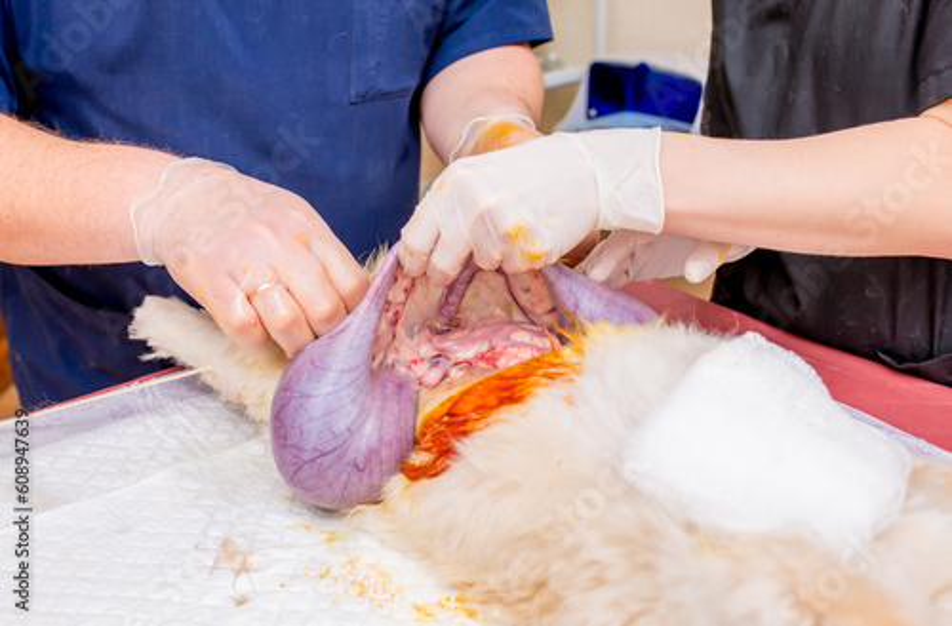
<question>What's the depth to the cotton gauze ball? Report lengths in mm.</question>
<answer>approx. 551 millimeters</answer>
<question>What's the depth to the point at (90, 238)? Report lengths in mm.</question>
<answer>approx. 710 millimeters</answer>
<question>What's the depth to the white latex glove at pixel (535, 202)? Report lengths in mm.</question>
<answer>approx. 690 millimeters</answer>
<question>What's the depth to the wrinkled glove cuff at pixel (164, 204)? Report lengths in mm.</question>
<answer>approx. 694 millimeters</answer>
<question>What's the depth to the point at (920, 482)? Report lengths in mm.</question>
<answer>approx. 569 millimeters</answer>
